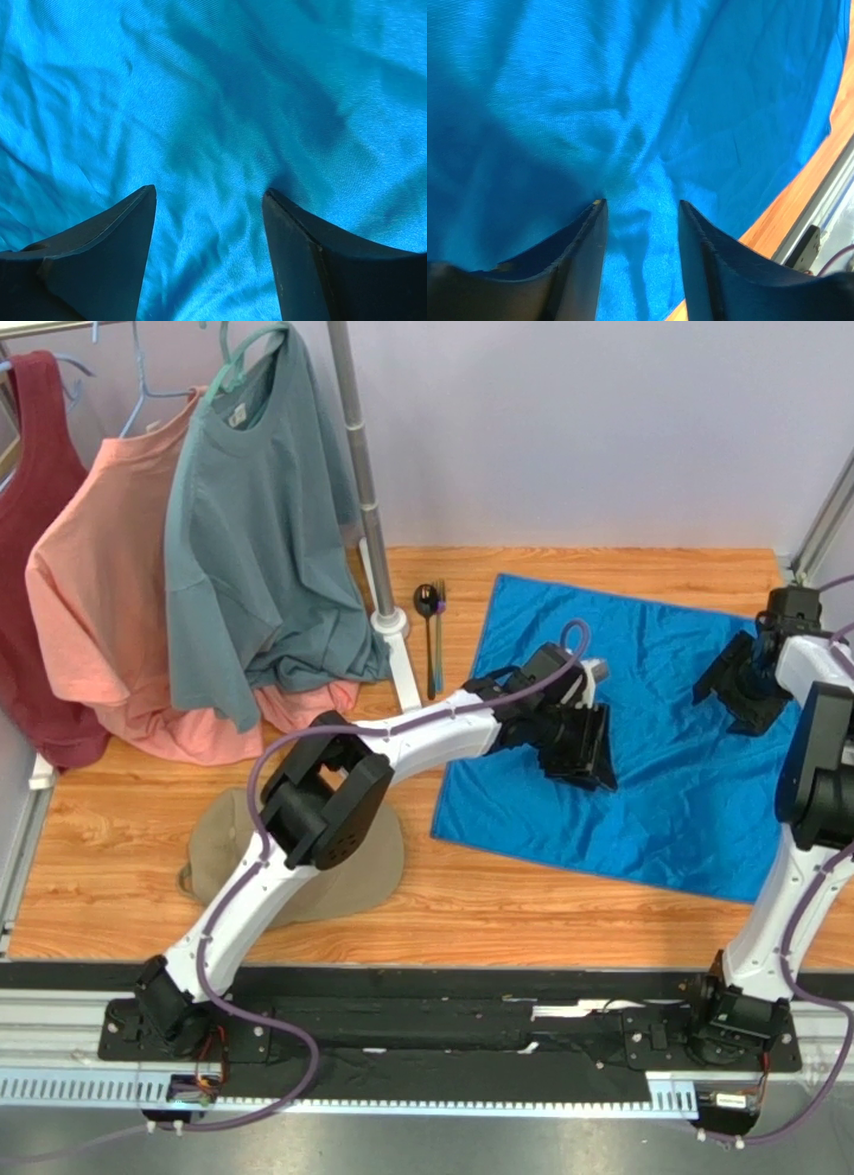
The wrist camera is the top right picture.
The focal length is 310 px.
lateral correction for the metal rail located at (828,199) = Right
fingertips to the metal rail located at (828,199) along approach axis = 0.162m
